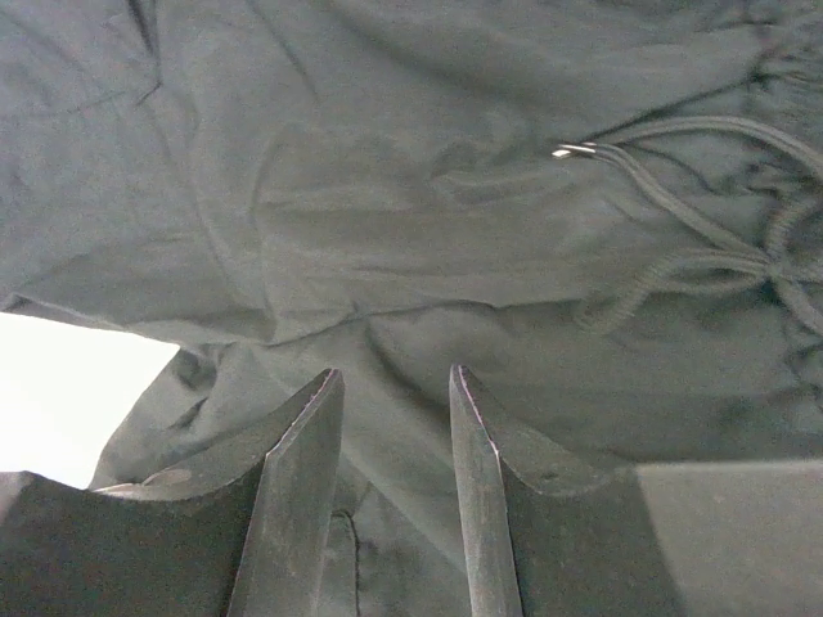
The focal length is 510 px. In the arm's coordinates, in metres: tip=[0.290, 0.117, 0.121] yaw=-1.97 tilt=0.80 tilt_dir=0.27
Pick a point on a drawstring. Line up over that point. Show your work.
Drawstring: at (696, 252)
Spot straight below the gripper: (491, 321)
Error right in the picture ~ 0.070 m
Error up in the picture ~ 0.034 m
Picture right, in the arm's axes = (cos(yaw), sin(yaw)) = (cos(-1.97), sin(-1.97)) = (-0.389, -0.921)
Picture up, in the arm's axes = (-sin(yaw), cos(yaw)) = (0.921, -0.389)
Move = error right * picture right + error up * picture up = 0.070 * (-0.389, -0.921) + 0.034 * (0.921, -0.389) = (0.004, -0.078) m
Target = tip + move = (0.290, 0.117) + (0.004, -0.078) = (0.294, 0.039) m
Length of the move = sqrt(0.004**2 + (-0.078)**2) = 0.078 m
Lined up to begin with (within 0.02 m)? 0.078 >= 0.02, so no
